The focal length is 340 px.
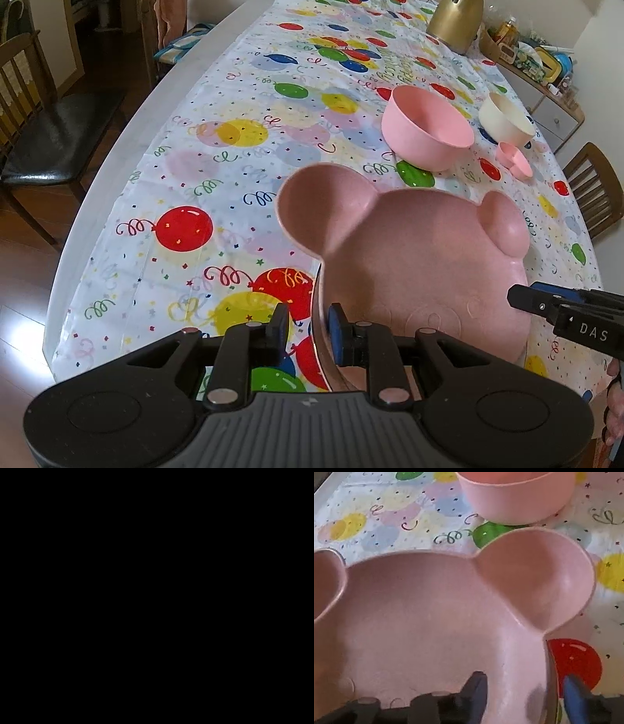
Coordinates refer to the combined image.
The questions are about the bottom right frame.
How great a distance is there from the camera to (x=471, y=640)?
0.653ft

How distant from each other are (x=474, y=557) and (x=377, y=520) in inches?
8.91

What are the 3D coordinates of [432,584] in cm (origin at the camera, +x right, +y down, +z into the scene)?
(-2.3, -0.9, 21.5)

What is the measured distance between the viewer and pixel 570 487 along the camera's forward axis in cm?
28.4

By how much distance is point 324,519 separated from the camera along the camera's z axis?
0.43 meters

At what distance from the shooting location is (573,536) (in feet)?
0.93

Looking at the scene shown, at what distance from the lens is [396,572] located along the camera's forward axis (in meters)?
0.22

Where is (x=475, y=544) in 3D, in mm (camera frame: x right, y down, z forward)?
(6, -50, 315)

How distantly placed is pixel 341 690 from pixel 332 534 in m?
0.25

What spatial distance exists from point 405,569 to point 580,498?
19.1 cm

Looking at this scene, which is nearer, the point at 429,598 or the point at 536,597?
the point at 536,597

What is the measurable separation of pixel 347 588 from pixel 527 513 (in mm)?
164

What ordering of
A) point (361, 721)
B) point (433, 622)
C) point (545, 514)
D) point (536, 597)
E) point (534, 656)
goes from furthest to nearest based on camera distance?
point (545, 514) > point (433, 622) > point (536, 597) > point (534, 656) > point (361, 721)

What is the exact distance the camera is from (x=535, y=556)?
204 mm

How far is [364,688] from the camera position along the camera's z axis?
0.21 m

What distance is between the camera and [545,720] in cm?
14.3

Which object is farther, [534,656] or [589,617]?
[589,617]

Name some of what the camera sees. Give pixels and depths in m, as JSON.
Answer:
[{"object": "pink bowl", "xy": [514, 473], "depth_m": 0.350}, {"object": "pink bear-shaped plate", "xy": [406, 619], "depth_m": 0.220}]
